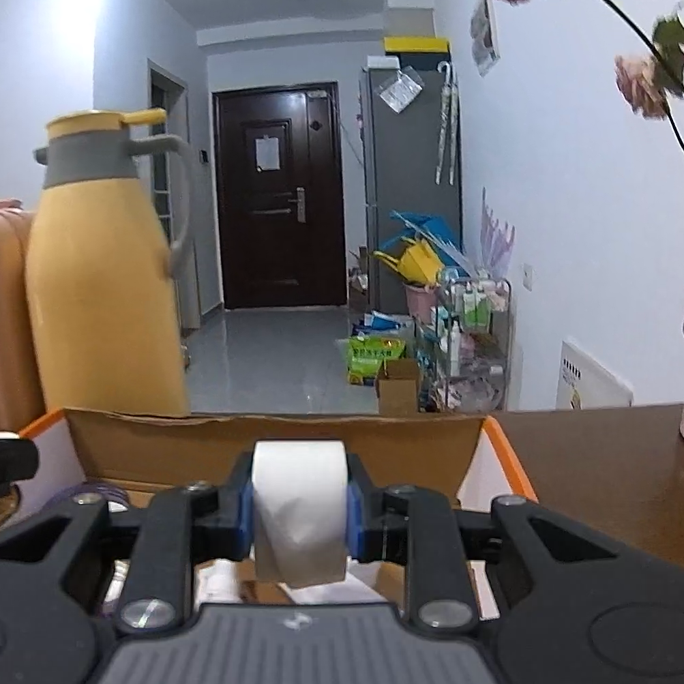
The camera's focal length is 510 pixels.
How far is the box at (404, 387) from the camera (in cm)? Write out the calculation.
Physical span ≈ 18.3 cm
Edge pixels: (376, 387), (420, 387)
Apparent span = 420 − 376 = 44 px
Distance from the camera = focal length × physical span ÷ apparent span = 510 × 18.3 ÷ 44 = 212.1 cm
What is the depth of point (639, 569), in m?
0.057
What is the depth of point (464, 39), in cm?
223.9
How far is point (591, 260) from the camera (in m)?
1.146
